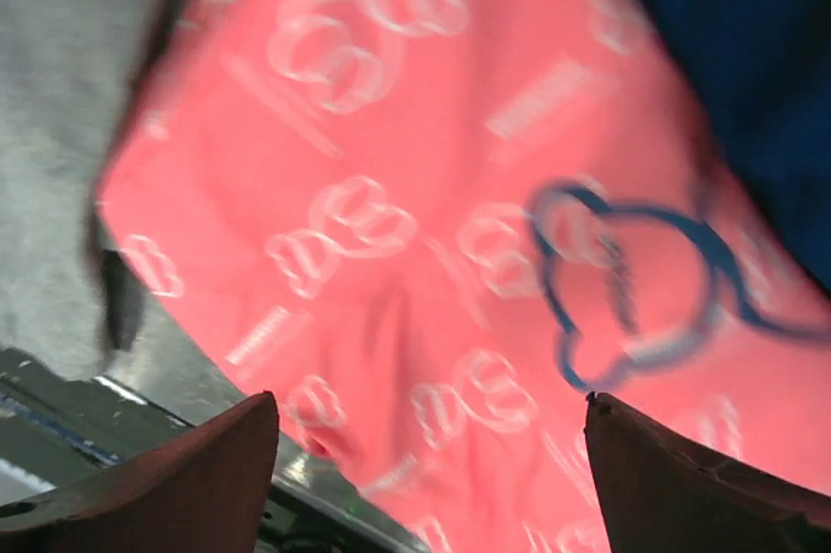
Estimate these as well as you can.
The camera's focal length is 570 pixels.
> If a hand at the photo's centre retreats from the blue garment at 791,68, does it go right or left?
left
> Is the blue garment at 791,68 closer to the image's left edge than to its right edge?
no
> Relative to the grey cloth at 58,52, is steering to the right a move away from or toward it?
away from
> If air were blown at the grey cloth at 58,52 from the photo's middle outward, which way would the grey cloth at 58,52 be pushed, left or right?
left
